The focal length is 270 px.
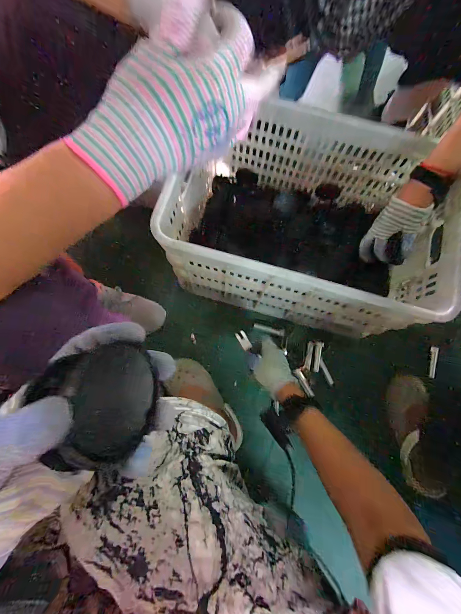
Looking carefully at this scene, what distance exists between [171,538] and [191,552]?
0.072 feet

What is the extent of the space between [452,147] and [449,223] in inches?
5.06

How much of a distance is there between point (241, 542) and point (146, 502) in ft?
0.334

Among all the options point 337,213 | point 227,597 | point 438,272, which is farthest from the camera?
point 337,213

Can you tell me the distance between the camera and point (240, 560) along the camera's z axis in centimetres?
22.4

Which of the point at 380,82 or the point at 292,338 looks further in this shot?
the point at 380,82

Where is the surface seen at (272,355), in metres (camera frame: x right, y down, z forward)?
(0.085, 0.097, 0.554)

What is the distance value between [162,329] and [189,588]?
53.9cm

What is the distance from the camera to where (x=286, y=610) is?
0.794 feet

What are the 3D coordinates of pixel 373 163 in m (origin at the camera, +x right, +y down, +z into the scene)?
(0.345, -0.346, 0.664)

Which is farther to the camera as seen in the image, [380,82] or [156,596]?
[380,82]

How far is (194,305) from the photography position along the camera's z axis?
0.704 m

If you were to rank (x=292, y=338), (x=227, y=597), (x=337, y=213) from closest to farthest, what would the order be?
(x=227, y=597) < (x=292, y=338) < (x=337, y=213)

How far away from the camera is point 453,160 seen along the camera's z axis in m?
0.487

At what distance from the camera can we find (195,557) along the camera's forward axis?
0.655 ft

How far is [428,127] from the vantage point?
76.4cm

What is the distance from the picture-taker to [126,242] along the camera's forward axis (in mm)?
614

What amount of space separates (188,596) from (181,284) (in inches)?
22.00

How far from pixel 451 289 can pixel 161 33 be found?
0.531 metres

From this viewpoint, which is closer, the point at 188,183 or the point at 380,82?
the point at 188,183

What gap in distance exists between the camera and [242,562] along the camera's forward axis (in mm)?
225

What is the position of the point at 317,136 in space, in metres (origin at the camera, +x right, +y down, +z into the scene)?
(0.252, -0.494, 0.796)

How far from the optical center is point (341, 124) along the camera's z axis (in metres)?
0.760
